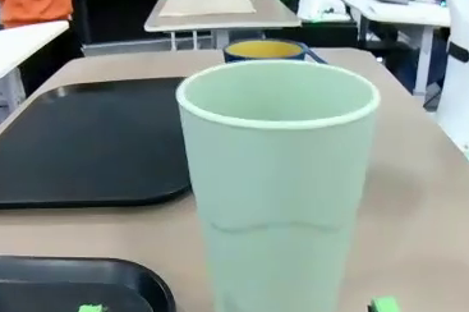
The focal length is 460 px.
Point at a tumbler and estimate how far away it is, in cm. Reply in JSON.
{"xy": [277, 211], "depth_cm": 18.1}
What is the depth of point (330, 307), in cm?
23.4
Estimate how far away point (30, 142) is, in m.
0.529
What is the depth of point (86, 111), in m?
0.604
